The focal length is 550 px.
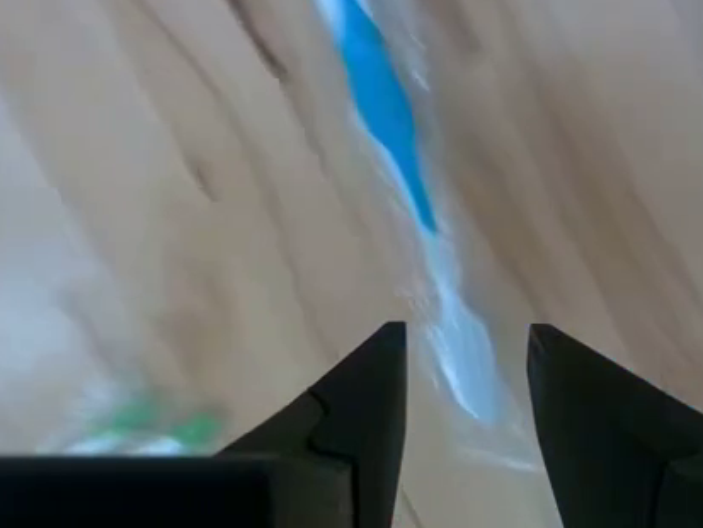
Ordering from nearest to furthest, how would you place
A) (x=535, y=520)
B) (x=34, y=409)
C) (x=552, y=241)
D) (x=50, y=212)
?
(x=552, y=241) < (x=535, y=520) < (x=50, y=212) < (x=34, y=409)

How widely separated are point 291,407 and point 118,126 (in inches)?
5.05

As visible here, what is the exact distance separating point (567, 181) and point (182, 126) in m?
0.108

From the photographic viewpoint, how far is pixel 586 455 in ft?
0.240

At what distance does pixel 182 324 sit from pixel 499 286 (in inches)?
3.87

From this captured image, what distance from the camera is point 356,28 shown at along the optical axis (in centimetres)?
14.1

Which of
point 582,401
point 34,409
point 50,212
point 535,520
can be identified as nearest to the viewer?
point 582,401

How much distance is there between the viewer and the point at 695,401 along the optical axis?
0.138 metres

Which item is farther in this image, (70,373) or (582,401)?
(70,373)

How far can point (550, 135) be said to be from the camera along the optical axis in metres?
0.134

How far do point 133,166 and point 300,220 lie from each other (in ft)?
0.177

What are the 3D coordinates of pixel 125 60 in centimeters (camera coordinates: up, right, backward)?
(5.8, -6.4, -16.3)

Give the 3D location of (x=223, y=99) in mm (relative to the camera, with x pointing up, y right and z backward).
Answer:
(46, -35, -157)

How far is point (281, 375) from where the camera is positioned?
0.173 metres

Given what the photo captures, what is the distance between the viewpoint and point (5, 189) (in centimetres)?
18.6

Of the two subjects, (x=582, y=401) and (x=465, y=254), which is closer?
(x=582, y=401)

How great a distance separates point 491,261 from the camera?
146 mm

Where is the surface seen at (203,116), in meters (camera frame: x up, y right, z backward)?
(0.042, -0.041, -0.161)

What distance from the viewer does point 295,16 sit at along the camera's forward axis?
146mm

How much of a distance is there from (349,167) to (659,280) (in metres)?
0.087

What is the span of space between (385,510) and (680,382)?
10.0cm

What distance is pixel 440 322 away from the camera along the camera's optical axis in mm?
154
